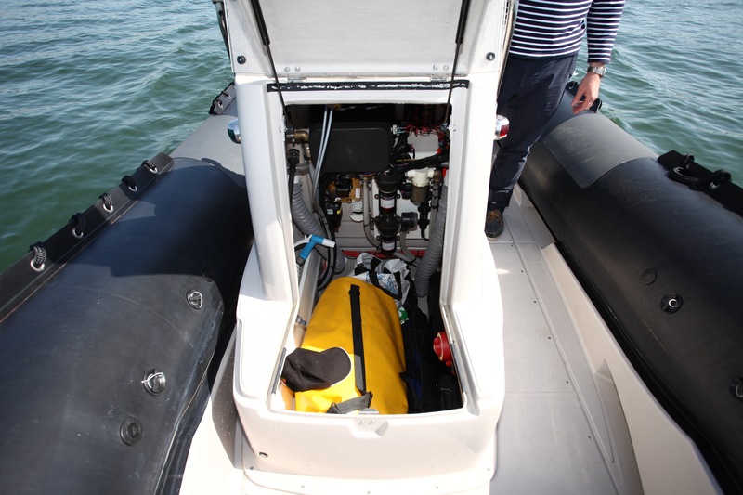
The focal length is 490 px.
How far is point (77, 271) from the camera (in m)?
1.610
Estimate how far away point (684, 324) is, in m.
1.657
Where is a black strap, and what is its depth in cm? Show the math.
Pixel: (357, 360)
Edge pixels: (352, 411), (358, 286)
Size in the image = √((358 − 352)² + (411 − 286)²) = 125 px
Physical size ≈ 41.9 cm
Distance = focal length × physical size / size in the image = 490 × 41.9 / 125 = 164.2 cm
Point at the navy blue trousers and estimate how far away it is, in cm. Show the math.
Pixel: (525, 116)
Edge pixels: (491, 209), (547, 58)
Size in the image = √((547 − 491)² + (209 − 58)²) = 161 px
Physical size ≈ 75.0 cm
Distance = focal length × physical size / size in the image = 490 × 75.0 / 161 = 228.3 cm
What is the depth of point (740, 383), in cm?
144.3
